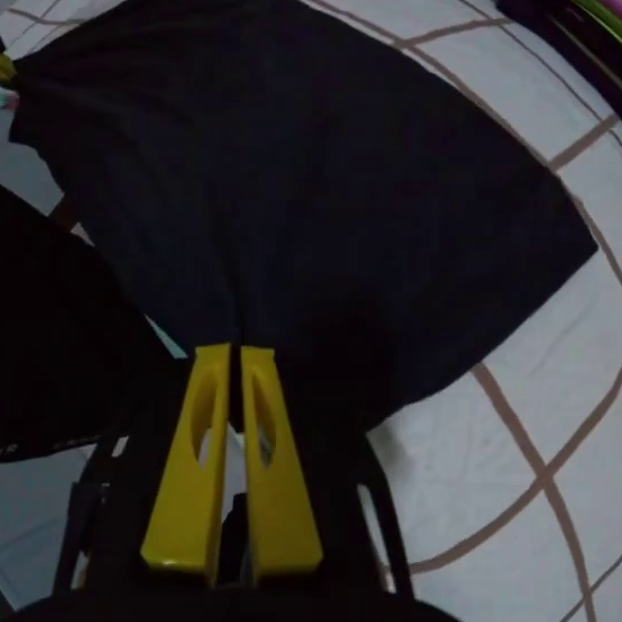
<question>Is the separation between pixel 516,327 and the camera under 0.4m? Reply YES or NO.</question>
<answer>YES</answer>
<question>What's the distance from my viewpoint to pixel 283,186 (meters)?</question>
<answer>0.275m or so.</answer>
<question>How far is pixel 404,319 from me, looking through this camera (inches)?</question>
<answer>10.2in.</answer>
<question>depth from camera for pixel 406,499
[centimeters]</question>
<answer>24.2cm from the camera.</answer>
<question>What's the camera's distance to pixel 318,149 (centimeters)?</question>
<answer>28.0cm.</answer>
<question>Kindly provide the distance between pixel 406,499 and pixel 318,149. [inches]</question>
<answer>They're about 12.5in apart.</answer>
